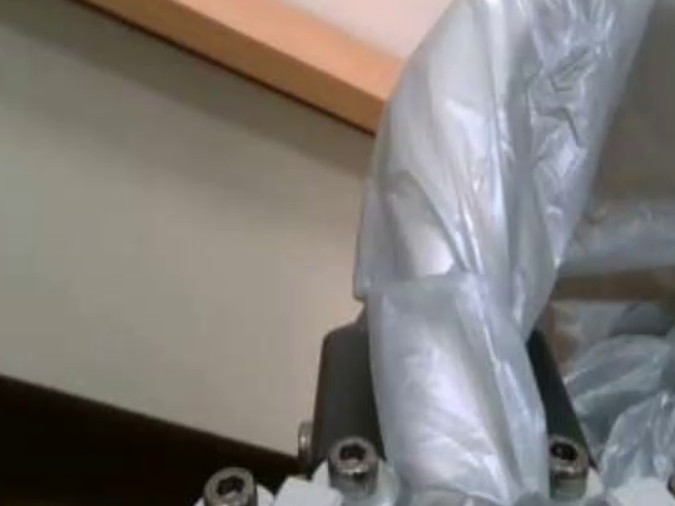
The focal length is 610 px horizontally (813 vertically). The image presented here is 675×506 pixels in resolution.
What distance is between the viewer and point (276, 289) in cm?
31.0

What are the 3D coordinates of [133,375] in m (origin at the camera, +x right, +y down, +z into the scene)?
(-0.101, 0.046, 0.309)

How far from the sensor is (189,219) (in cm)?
29.4

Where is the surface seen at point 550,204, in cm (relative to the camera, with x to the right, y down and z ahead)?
(4.9, -0.8, 14.0)

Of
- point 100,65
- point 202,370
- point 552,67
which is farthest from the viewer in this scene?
point 202,370

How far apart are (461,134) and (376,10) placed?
50.3 centimetres

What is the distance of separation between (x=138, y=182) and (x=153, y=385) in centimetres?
7.9

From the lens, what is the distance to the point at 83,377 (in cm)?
30.5

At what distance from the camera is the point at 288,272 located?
30.9 centimetres

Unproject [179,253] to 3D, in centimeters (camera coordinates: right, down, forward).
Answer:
(-7.5, 0.1, 29.7)

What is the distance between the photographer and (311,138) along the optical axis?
0.291 metres

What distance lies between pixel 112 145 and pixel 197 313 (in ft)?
0.233

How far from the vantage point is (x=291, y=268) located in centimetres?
30.9

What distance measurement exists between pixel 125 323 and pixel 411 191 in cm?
21.3

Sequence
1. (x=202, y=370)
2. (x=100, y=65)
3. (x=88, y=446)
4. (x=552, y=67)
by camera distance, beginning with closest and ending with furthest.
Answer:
1. (x=552, y=67)
2. (x=100, y=65)
3. (x=202, y=370)
4. (x=88, y=446)

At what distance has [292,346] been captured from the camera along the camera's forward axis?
32.0 centimetres

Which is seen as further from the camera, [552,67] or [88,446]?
[88,446]

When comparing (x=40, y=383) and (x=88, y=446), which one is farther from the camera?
(x=88, y=446)

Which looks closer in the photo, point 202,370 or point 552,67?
point 552,67

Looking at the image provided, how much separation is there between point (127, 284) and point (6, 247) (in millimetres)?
53

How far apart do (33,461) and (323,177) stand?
1.435 ft

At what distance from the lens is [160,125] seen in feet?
0.918

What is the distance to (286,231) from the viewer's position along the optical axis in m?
0.303
